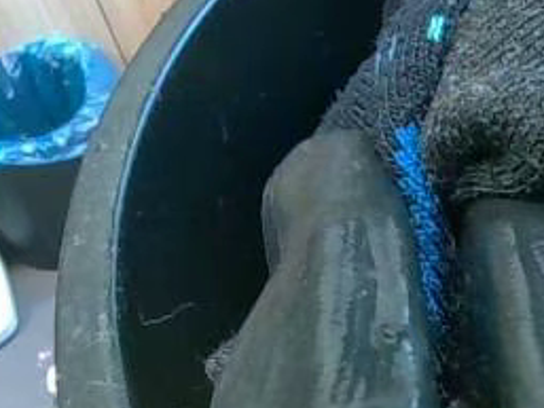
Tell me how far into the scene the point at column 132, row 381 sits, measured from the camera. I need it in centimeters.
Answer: 13.2
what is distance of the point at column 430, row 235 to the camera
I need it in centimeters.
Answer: 8.2
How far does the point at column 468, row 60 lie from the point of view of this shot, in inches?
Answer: 3.3
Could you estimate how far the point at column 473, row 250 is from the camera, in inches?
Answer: 3.0
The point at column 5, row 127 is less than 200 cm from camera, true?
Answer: Yes
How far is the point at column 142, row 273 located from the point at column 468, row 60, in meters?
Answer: 0.088
